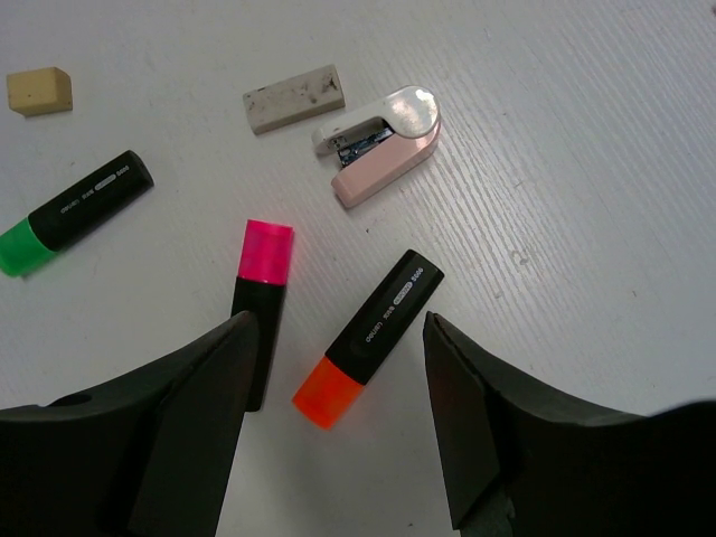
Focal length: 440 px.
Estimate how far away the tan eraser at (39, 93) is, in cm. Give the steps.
True size: about 2.5 cm
Edge pixels: (36, 70), (42, 114)
Size in pixels = sqrt((42 - 36)^2 + (114 - 70)^2) = 44 px
Depth = focal length * true size / size in pixels = 440 * 2.5 / 44 = 25.0 cm
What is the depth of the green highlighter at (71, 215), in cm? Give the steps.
True size: about 2.6 cm
Edge pixels: (57, 196), (85, 234)
Size in pixels = sqrt((85 - 57)^2 + (234 - 196)^2) = 47 px
Depth = focal length * true size / size in pixels = 440 * 2.6 / 47 = 24.3 cm
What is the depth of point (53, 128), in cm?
27.1
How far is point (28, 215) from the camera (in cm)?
25.8
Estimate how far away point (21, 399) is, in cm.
27.4
